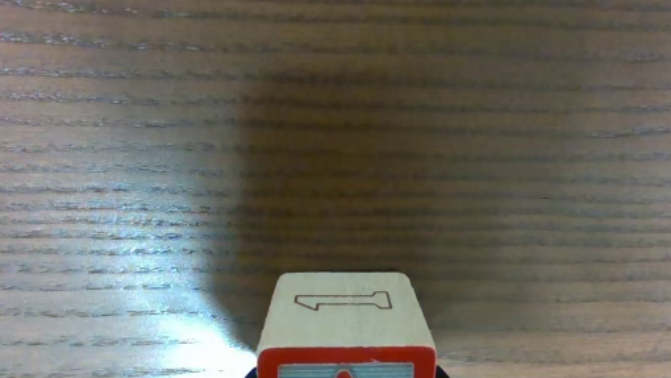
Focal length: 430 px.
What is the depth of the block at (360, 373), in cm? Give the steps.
Actual size ~ 3.0 cm
Opposite edges: (258, 373), (434, 373)
Apparent size = 434 - 258 = 176 px
Distance from the camera = focal length * actual size / apparent size = 430 * 3.0 / 176 = 7.3 cm
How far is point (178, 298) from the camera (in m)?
0.10
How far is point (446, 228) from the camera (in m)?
0.10
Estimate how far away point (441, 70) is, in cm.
8.5
